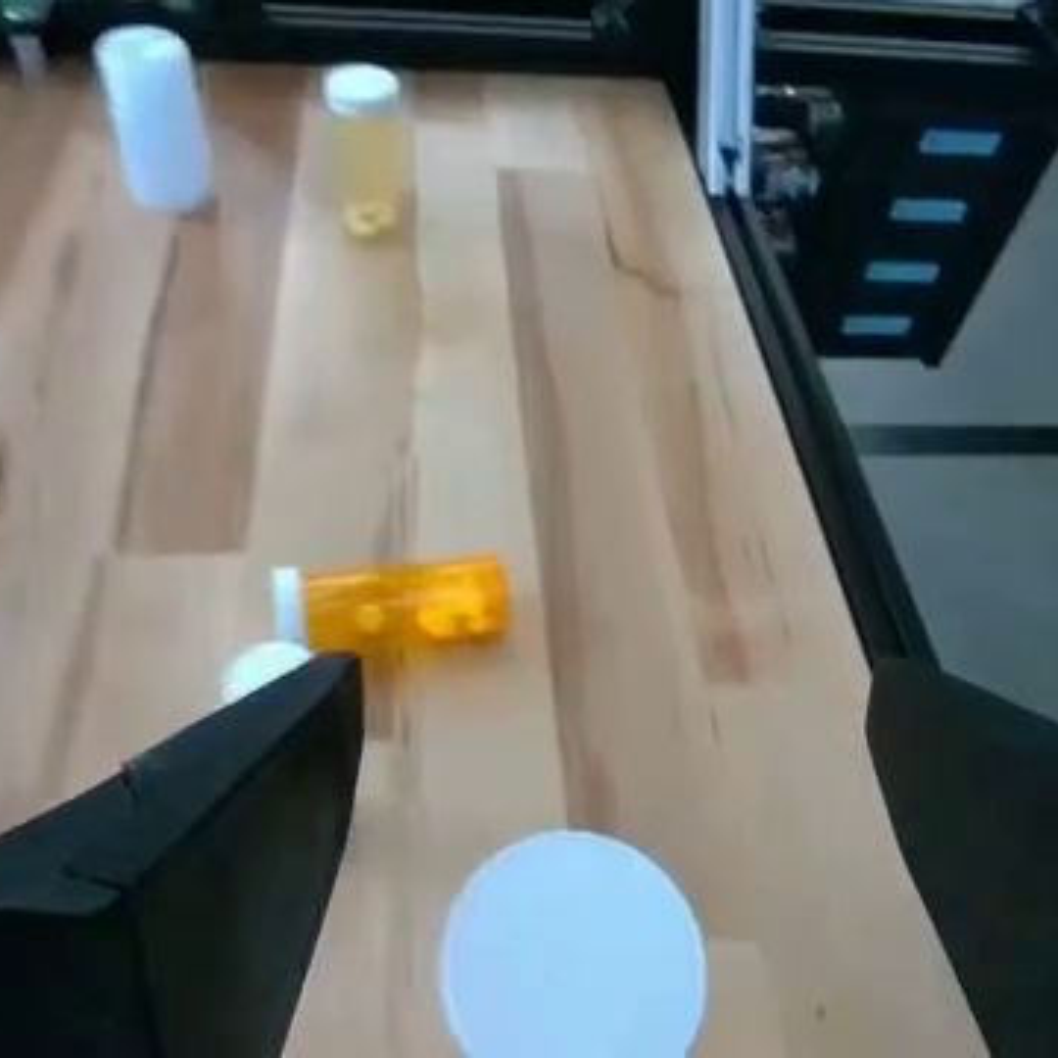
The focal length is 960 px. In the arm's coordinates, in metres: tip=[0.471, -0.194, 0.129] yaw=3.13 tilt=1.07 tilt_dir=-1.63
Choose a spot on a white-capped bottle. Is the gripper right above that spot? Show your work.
White-capped bottle: pixel (574, 941)
Spot straight below the gripper: (574, 918)
Error right in the image ≈ 0.000 m
Error up in the image ≈ -0.004 m
Image right, in the arm's axes = (cos(yaw), sin(yaw)) = (cos(3.13), sin(3.13)) = (-1.000, 0.012)
Image up, in the arm's axes = (-sin(yaw), cos(yaw)) = (-0.012, -1.000)
Move = error right · image right + error up · image up = 0.000 · (-1.000, 0.012) + (-0.004) · (-0.012, -1.000) = (0.000, 0.004) m
Target = tip + move = (0.471, -0.194) + (0.000, 0.004) = (0.471, -0.190) m
Distance to move = √(0.000² + 0.004²) = 0.004 m
Lined up (within 0.02 m)? 0.004 < 0.02, so yes
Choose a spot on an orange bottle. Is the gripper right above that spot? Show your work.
Orange bottle: pixel (392, 606)
Spot straight below the gripper: (574, 918)
Error right in the image ≈ -0.044 m
Error up in the image ≈ 0.099 m
Image right, in the arm's axes = (cos(yaw), sin(yaw)) = (cos(3.13), sin(3.13)) = (-1.000, 0.012)
Image up, in the arm's axes = (-sin(yaw), cos(yaw)) = (-0.012, -1.000)
Move = error right · image right + error up · image up = -0.044 · (-1.000, 0.012) + 0.099 · (-0.012, -1.000) = (0.043, -0.100) m
Target = tip + move = (0.471, -0.194) + (0.043, -0.100) = (0.514, -0.294) m
Distance to move = √(0.043² + (-0.100)²) = 0.109 m
Lined up (within 0.02 m)? 0.109 ≥ 0.02, so no
